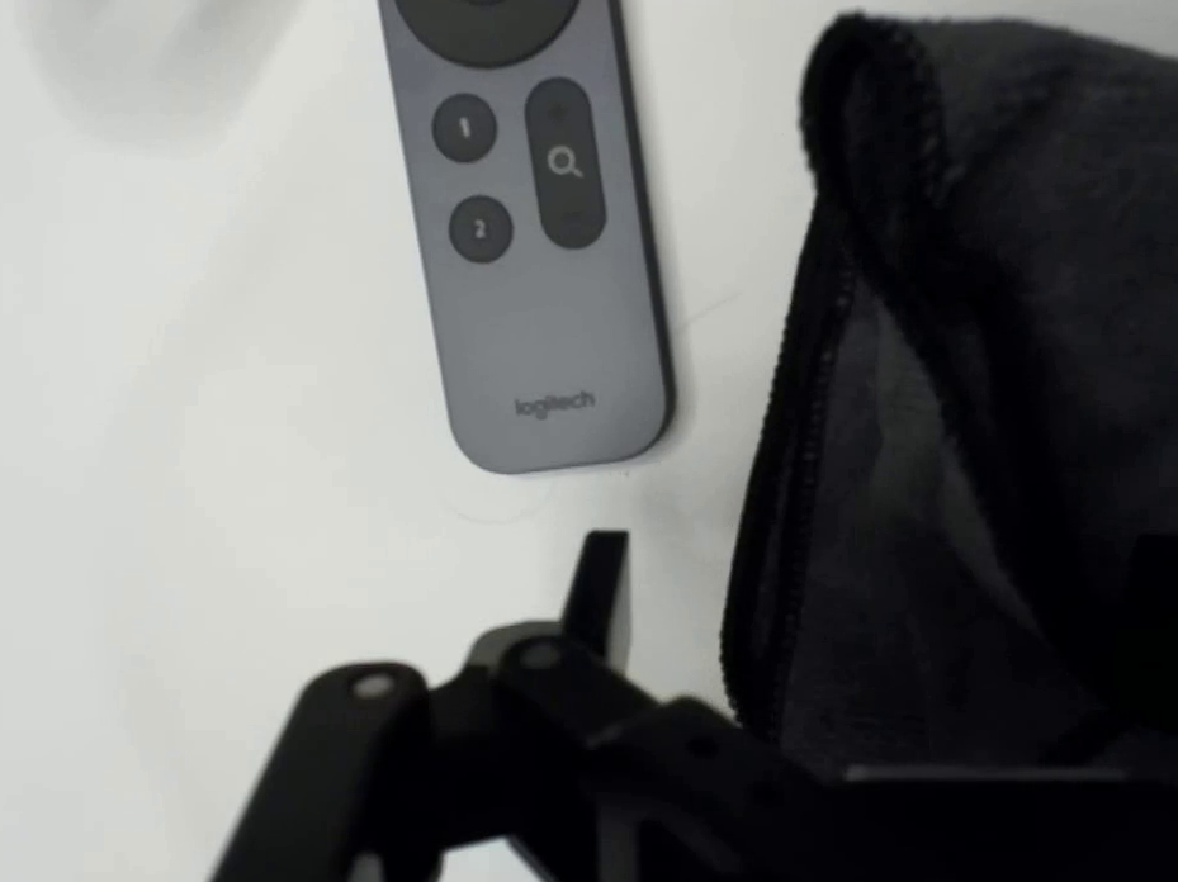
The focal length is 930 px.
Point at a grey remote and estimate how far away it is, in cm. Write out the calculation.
Location: (509, 67)
Endpoints: (419, 241), (647, 209)
Apparent size = √((647 − 419)² + (241 − 209)²) = 230 px
True size ≈ 4.8 cm
Depth = focal length × true size / apparent size = 930 × 4.8 / 230 = 19.4 cm
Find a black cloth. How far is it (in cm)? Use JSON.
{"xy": [1145, 333], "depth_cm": 15.9}
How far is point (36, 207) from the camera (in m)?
0.21
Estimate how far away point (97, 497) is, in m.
0.22
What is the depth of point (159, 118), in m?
0.20
